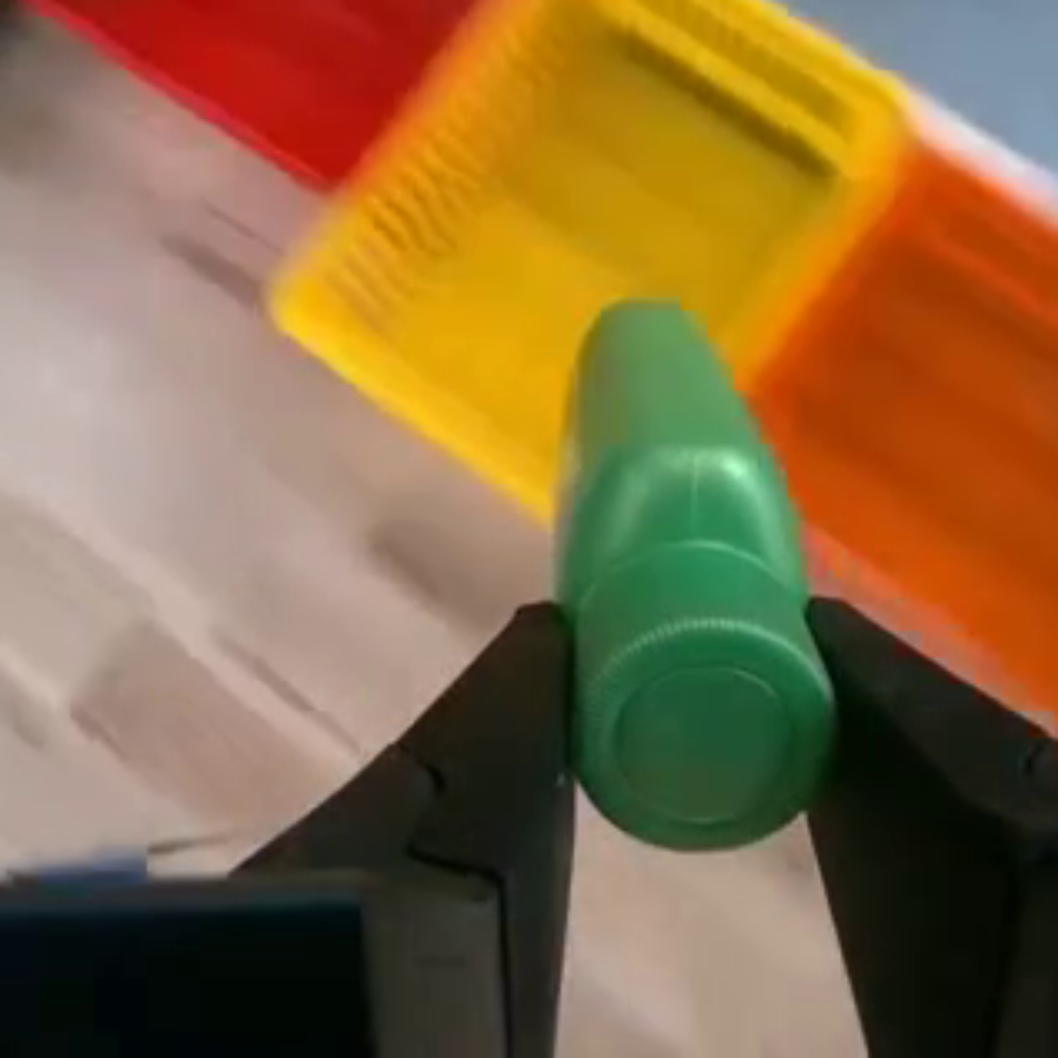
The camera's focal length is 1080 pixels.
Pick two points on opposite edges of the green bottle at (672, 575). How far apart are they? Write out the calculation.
Physical size: about 2.4 cm
Edge pixels: (554, 590), (803, 560)
Size in the image = sqrt((803 - 554)^2 + (590 - 560)^2) = 251 px
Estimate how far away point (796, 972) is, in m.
0.306
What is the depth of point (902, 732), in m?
0.076
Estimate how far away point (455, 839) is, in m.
0.061
